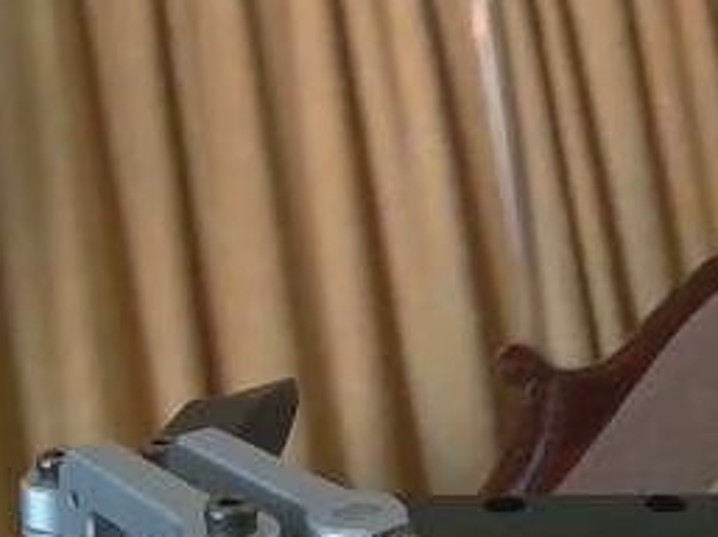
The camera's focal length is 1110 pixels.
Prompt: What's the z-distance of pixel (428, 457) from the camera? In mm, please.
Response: 2206 millimetres

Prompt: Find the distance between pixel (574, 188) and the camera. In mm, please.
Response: 2242 millimetres

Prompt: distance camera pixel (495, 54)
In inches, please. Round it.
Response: 87 inches

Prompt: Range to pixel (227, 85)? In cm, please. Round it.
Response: 218 centimetres

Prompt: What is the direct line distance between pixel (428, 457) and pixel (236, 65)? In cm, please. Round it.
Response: 85 centimetres

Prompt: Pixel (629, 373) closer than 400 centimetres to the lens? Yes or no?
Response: yes

